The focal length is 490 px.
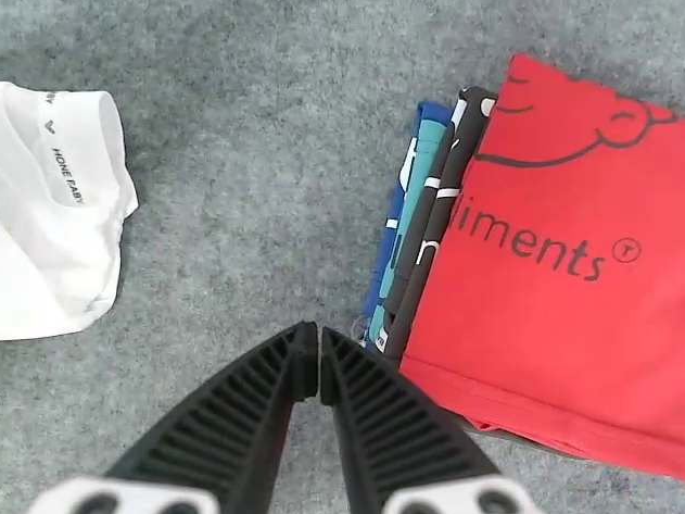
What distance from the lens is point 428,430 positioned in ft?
0.301

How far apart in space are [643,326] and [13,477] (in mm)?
335

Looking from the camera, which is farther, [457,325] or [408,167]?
[408,167]

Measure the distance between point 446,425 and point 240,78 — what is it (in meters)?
0.226

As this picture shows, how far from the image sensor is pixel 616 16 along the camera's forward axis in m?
0.286

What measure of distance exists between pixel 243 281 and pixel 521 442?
0.556ft

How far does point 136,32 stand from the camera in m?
0.257

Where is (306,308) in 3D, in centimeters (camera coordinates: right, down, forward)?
(-2.0, 2.9, 28.0)

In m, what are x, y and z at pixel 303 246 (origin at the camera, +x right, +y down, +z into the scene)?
(-0.022, -0.006, 0.276)

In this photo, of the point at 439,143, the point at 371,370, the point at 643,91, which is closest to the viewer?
the point at 371,370

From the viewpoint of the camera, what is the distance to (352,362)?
0.118 m

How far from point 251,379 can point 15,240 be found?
0.201 metres

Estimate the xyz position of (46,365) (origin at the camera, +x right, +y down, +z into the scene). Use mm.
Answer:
(-158, 58, 266)

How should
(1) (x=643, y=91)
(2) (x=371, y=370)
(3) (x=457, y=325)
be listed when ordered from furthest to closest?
(1) (x=643, y=91)
(3) (x=457, y=325)
(2) (x=371, y=370)

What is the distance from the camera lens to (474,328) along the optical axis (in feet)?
0.724

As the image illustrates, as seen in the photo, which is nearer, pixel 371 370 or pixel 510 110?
pixel 371 370

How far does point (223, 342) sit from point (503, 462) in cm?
18.8

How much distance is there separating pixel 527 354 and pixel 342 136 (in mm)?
149

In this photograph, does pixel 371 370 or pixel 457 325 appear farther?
pixel 457 325

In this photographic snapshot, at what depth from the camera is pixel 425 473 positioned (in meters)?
0.082

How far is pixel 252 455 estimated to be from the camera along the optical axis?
8.7cm

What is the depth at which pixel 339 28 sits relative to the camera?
0.267 meters

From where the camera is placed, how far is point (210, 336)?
275 mm
